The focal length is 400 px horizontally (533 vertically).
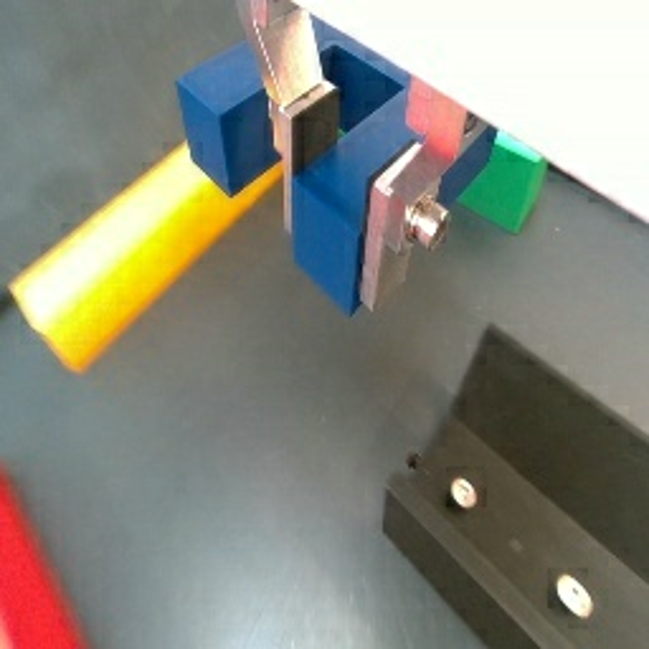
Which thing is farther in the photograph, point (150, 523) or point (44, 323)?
point (44, 323)

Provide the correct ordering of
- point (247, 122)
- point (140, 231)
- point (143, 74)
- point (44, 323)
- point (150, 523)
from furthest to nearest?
point (143, 74)
point (140, 231)
point (44, 323)
point (150, 523)
point (247, 122)

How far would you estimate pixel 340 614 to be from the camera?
177 mm

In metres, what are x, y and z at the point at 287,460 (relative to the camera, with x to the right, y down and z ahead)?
(-0.015, 0.053, 0.211)

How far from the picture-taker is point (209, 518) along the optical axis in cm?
20.2

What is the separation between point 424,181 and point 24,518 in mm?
237

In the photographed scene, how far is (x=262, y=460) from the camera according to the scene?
213 millimetres

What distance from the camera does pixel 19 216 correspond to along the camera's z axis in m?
0.281

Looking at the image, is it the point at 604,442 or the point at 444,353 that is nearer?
the point at 604,442

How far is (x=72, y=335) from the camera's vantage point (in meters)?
0.238

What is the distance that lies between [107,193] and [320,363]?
0.675ft

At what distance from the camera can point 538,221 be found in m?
0.268

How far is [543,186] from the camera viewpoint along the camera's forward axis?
0.282m

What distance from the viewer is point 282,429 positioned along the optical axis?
0.219 metres

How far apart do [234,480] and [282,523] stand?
0.032 m

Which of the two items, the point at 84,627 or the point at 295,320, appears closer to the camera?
the point at 84,627

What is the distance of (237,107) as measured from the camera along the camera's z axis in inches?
6.49

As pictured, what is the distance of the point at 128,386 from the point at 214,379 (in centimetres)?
5.4

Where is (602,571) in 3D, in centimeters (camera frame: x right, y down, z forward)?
(12.2, 7.8, 16.8)

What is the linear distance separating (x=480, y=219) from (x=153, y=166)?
25.8cm

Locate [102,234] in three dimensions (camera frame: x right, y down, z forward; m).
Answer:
(-0.136, -0.044, 0.250)

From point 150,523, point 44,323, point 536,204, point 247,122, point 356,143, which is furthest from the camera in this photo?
point 536,204

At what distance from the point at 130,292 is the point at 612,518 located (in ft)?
0.900
